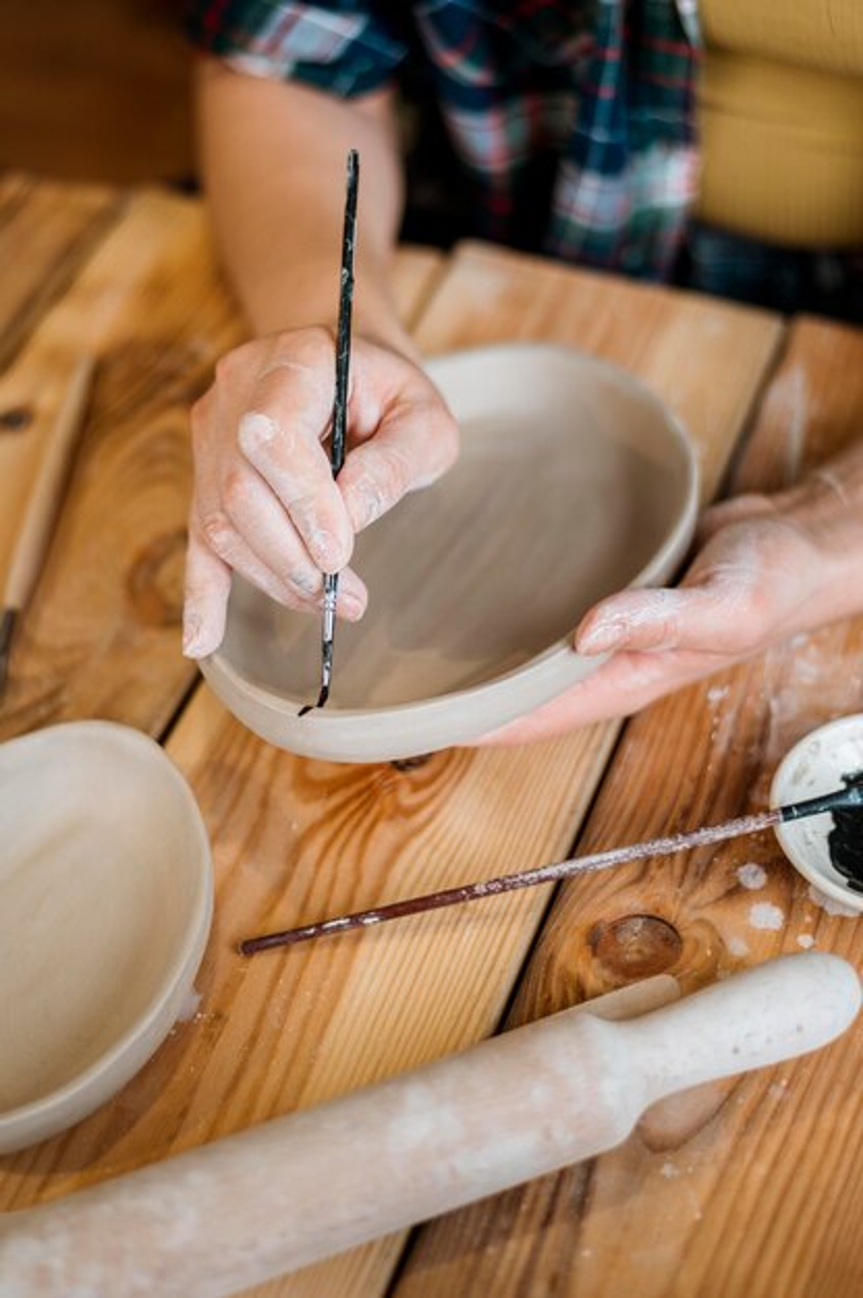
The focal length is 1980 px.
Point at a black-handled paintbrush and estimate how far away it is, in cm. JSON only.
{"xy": [341, 407], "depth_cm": 60.5}
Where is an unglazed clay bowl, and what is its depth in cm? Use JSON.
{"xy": [480, 565], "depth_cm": 66.2}
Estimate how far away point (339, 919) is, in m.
0.586
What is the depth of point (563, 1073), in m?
0.525
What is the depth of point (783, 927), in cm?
58.1
